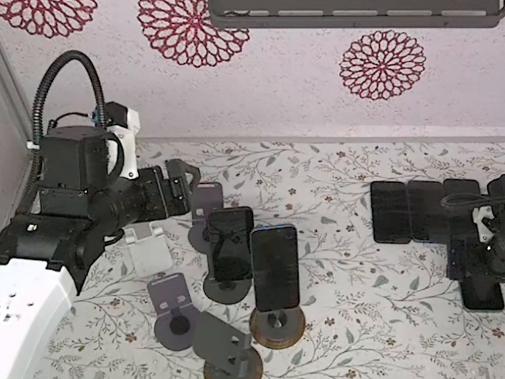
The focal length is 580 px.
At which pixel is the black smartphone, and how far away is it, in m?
(391, 220), 1.102 m
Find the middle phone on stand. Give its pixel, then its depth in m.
(277, 267), 0.878 m
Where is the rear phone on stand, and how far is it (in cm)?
(231, 231), 106.9 cm
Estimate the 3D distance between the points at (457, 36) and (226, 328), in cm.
69.1
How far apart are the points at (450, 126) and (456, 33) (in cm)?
23.2
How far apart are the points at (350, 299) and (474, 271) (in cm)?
21.3
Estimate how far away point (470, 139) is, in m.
1.262
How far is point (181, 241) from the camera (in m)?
1.080
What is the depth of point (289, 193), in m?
1.153
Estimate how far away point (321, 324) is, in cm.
97.0
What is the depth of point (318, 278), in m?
1.026
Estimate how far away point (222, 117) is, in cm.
124.8
